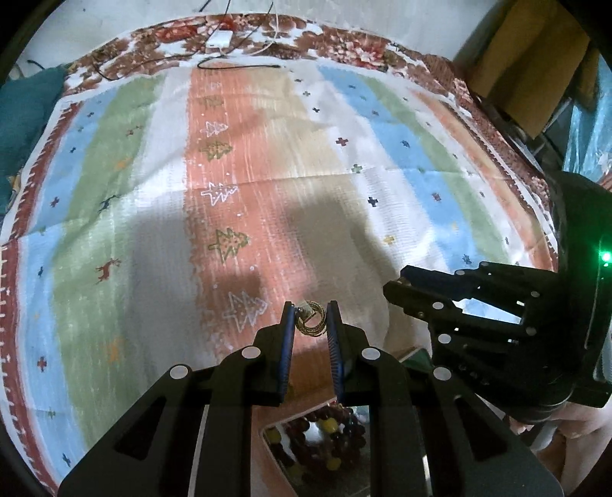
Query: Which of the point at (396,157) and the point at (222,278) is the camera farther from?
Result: the point at (396,157)
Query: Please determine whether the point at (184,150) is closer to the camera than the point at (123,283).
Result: no
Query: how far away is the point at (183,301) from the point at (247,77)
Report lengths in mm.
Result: around 451 millimetres
